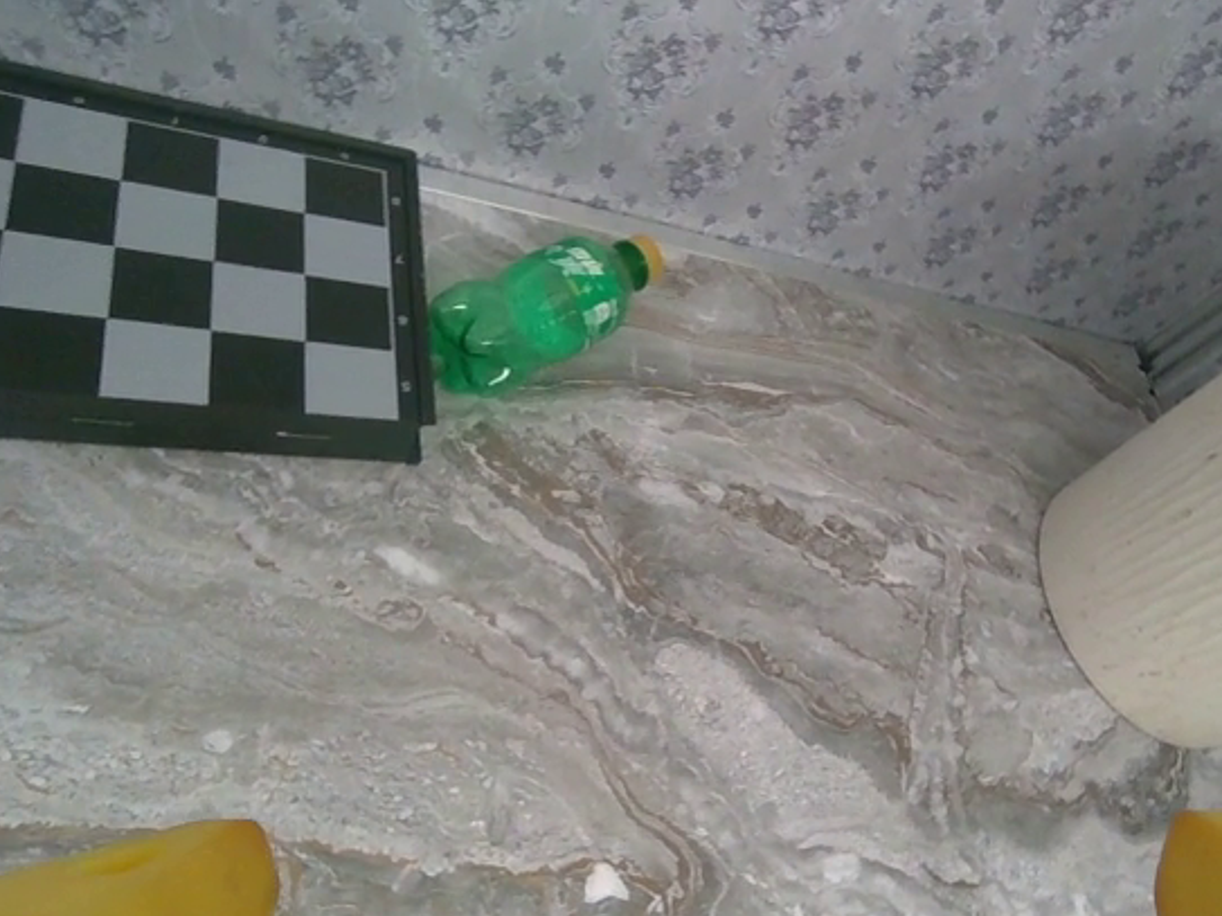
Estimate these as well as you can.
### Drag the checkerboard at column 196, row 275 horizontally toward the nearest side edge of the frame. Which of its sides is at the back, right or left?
Right

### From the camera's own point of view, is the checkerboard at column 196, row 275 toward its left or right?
Left

